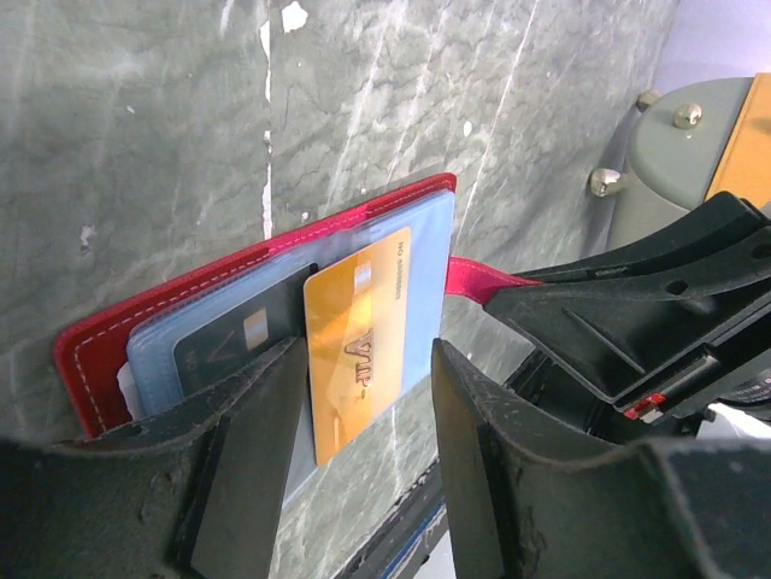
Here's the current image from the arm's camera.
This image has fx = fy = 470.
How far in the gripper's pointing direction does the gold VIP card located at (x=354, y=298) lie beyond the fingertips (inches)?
0.8 in.
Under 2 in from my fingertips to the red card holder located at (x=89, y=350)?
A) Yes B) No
B) No
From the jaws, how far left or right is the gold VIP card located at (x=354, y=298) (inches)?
0.5 in to the left.
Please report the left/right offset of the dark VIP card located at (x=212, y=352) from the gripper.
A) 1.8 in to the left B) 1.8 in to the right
A) 1.8 in to the left
